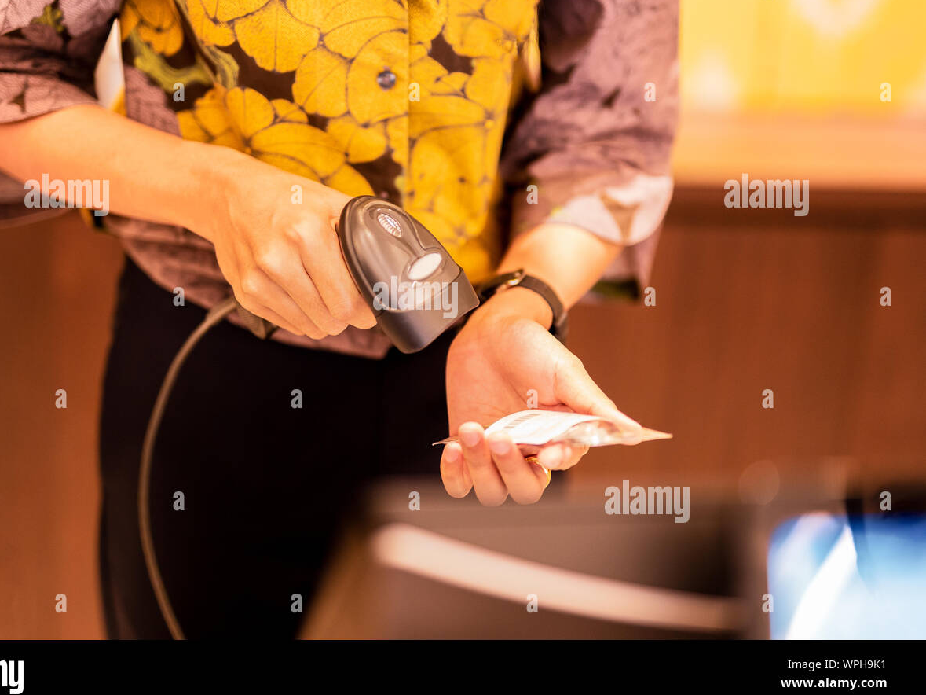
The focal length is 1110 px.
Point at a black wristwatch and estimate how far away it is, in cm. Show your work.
Position in the image: (537, 288)
Edges: (493, 277), (567, 318)
Size in pixels = sqrt((567 - 493)^2 + (318 - 277)^2) = 85 px
True size ≈ 5.9 cm
Distance from the camera = focal length * true size / size in pixels = 1110 * 5.9 / 85 = 77.0 cm
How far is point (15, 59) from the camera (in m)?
0.724
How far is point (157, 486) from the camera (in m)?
0.823
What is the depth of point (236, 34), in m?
0.689
